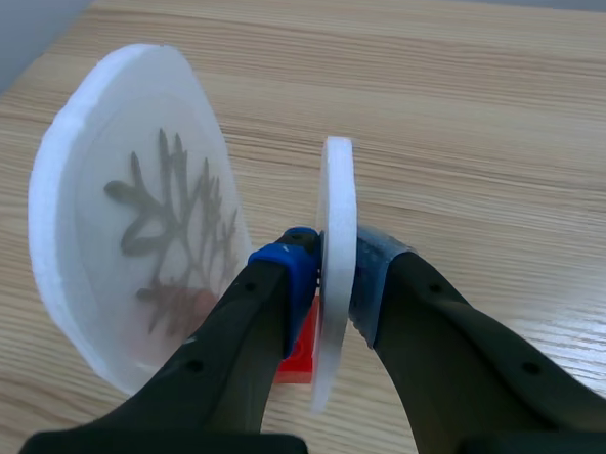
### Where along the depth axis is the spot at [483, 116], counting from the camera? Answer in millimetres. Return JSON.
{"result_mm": 277}

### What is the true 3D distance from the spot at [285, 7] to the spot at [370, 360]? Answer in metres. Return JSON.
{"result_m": 0.317}

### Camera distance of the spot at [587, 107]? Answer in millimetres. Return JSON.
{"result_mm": 280}

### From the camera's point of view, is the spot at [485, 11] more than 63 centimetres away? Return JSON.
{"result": false}

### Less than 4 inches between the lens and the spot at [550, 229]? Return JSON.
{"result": false}

